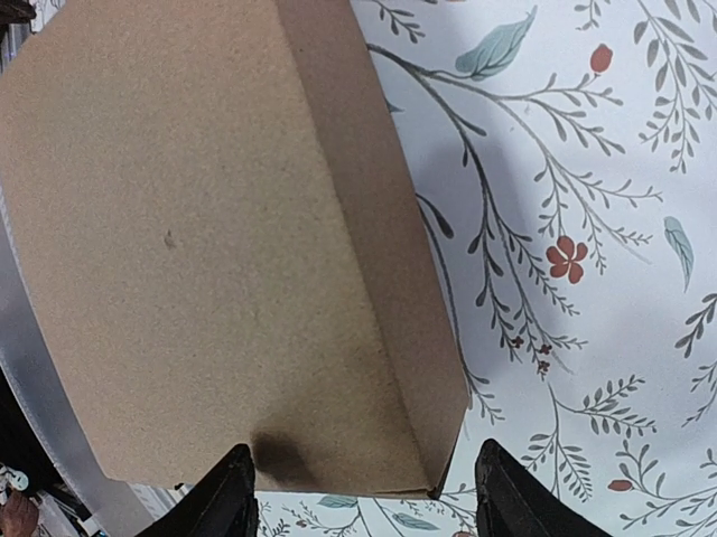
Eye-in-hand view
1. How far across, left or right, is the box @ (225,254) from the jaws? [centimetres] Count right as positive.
-3.0
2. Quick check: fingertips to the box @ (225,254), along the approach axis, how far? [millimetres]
10
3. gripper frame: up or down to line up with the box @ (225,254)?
up
